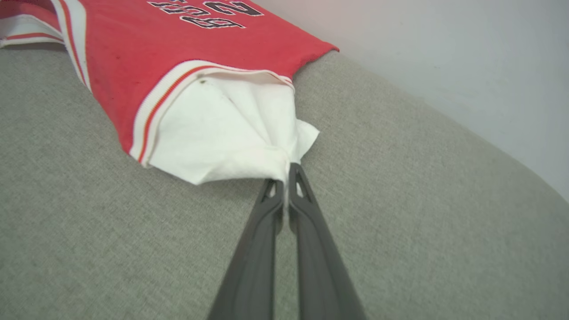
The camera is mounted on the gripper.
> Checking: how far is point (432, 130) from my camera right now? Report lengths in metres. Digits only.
0.253
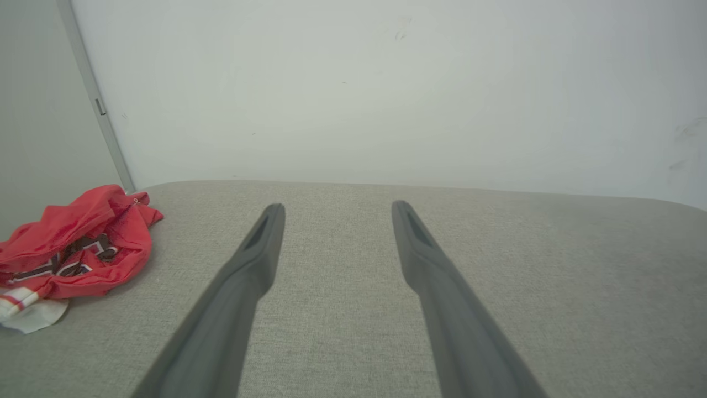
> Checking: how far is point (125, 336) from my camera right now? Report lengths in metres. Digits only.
0.217
